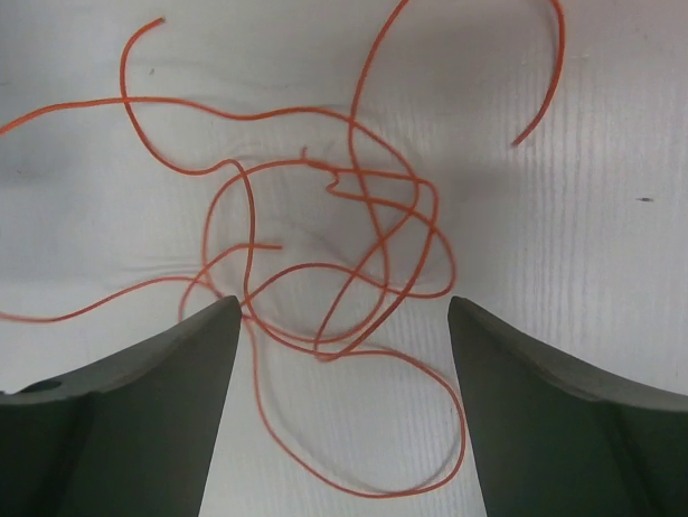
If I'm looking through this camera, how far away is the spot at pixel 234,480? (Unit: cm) 25
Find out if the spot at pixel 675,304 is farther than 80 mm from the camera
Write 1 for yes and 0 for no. 1
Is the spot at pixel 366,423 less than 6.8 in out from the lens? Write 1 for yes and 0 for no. 0
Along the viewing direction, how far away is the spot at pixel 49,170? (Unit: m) 0.23
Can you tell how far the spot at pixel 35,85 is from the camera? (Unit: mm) 214
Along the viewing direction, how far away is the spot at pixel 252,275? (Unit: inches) 8
